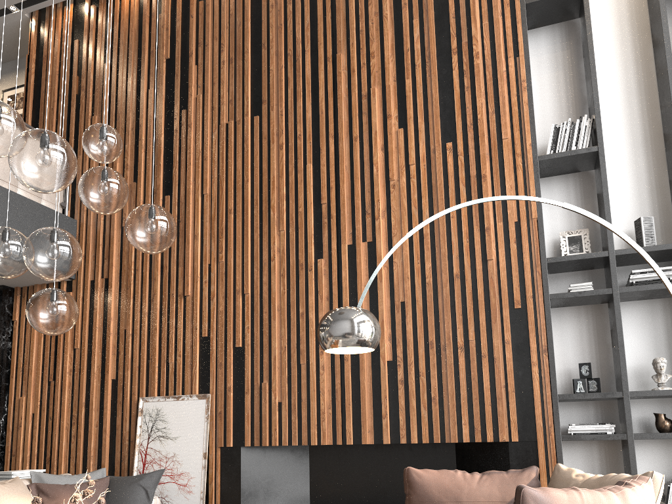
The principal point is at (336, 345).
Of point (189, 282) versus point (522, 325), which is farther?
point (189, 282)

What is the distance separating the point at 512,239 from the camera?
4.25 meters

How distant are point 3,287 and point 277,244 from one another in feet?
9.73

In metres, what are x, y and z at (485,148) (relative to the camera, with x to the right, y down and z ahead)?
(1.14, -1.50, 4.38)

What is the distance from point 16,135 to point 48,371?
3778mm

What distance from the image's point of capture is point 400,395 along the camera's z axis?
4370mm

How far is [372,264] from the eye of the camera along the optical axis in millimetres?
4609

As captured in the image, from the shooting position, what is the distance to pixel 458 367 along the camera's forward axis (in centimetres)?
427

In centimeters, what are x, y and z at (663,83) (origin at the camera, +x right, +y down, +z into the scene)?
(248, -198, 434)

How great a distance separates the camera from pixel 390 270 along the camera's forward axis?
4550 mm

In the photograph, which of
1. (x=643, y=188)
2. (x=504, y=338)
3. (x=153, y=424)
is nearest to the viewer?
(x=504, y=338)

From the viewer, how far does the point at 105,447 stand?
518 cm

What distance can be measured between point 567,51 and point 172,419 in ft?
15.0

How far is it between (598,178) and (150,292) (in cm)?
391

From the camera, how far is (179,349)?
5.09 metres

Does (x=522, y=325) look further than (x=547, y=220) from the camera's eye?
No

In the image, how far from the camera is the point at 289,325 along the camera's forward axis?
4.78 meters

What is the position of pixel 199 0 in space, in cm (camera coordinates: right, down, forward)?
(-133, -336, 560)

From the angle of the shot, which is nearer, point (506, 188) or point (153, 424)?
point (506, 188)

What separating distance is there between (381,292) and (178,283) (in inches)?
76.1

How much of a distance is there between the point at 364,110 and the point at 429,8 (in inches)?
37.9

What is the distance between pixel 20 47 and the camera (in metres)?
6.86

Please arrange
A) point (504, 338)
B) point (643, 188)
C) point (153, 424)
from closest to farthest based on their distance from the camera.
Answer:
point (504, 338)
point (643, 188)
point (153, 424)
